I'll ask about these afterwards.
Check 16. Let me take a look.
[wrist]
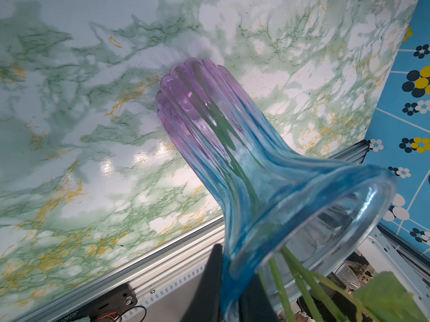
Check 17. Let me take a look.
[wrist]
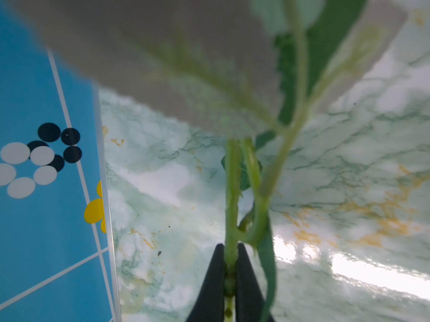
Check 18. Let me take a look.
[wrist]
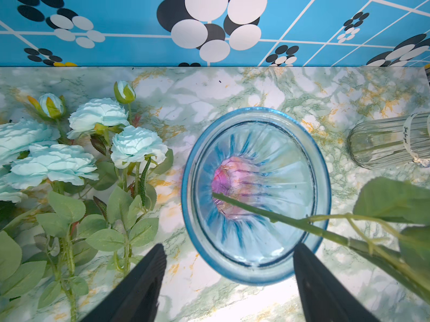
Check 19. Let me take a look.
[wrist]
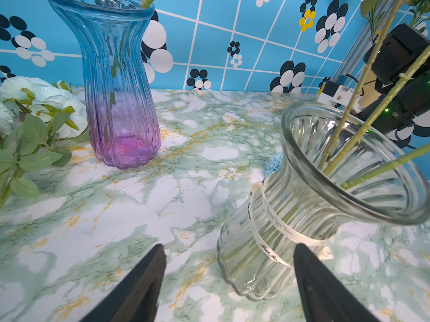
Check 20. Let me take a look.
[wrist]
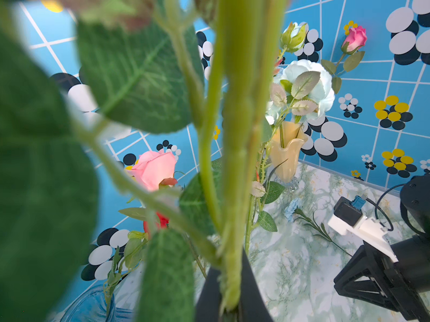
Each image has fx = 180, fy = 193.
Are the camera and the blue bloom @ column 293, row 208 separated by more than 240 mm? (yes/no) yes
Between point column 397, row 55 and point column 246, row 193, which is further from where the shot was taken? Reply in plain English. Probably point column 397, row 55.
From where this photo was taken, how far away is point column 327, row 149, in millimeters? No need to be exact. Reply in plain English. It's about 696 mm away.
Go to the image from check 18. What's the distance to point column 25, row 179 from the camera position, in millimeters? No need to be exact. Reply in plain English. 213 mm.
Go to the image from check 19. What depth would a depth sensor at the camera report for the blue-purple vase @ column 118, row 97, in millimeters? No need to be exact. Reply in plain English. That's 246 mm.
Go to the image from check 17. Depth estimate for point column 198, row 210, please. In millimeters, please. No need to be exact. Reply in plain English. Its depth is about 129 mm.
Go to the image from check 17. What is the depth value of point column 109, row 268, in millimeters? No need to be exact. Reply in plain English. 196 mm or so.
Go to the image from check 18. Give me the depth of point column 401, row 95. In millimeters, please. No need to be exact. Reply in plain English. Its depth is about 473 mm.
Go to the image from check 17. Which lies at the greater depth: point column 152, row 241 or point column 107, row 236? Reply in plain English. The farther one is point column 107, row 236.
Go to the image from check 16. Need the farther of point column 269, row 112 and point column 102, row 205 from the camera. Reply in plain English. Point column 269, row 112 lies farther out.
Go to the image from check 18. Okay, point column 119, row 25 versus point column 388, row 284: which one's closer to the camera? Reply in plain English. Point column 119, row 25 is the nearer one.
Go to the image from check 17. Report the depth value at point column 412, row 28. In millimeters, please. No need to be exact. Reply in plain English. Maybe 65 mm.
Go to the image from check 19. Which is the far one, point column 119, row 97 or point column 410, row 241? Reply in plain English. My answer is point column 410, row 241.
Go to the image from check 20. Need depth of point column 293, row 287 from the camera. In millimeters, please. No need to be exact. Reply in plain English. 457 mm from the camera.
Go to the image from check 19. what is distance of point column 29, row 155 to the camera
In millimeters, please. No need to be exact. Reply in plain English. Point column 29, row 155 sits about 256 mm away.
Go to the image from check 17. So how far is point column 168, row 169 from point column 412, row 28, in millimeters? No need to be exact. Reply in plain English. Roughly 142 mm.
